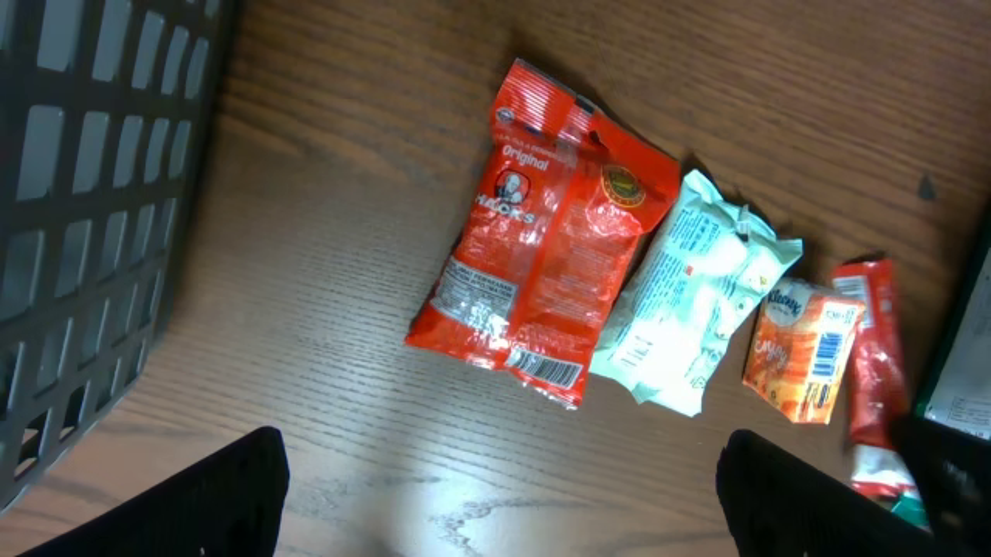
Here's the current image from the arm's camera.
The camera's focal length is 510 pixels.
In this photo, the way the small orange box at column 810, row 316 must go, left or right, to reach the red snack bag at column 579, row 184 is left.
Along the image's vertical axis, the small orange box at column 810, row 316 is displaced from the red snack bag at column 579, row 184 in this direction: down.
